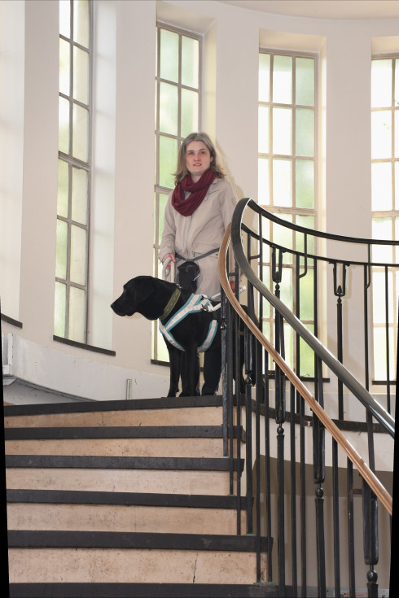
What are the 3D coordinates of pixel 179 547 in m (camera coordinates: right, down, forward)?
(-0.07, 0.82, 4.71)

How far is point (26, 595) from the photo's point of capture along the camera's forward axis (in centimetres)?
423

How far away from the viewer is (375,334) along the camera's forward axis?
37.6 feet

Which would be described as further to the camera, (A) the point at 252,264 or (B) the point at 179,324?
(A) the point at 252,264

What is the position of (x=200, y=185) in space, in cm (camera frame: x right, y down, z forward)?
(1, -61, 764)

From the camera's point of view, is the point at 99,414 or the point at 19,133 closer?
the point at 99,414

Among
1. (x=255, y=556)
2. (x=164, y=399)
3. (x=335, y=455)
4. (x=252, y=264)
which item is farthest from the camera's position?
(x=252, y=264)

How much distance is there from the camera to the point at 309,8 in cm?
1157

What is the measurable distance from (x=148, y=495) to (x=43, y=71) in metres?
4.71

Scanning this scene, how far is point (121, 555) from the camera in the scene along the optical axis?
15.3ft

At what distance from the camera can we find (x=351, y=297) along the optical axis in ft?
36.3

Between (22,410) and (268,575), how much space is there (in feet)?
8.44

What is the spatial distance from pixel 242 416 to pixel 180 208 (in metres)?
1.72

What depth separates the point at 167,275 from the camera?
7779mm

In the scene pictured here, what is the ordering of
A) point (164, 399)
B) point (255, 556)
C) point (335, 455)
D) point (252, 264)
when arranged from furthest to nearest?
point (252, 264), point (164, 399), point (255, 556), point (335, 455)

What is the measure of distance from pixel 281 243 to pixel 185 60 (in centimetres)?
166

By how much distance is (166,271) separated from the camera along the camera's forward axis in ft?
25.1

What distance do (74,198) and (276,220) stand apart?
341 centimetres

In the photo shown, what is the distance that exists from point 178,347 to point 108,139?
3610 mm

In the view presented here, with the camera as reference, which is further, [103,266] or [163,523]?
[103,266]

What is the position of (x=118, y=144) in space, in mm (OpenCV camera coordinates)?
(-576, -1099, 10122)

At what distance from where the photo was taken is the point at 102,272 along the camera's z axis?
10.00 m

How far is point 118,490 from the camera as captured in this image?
5.46m
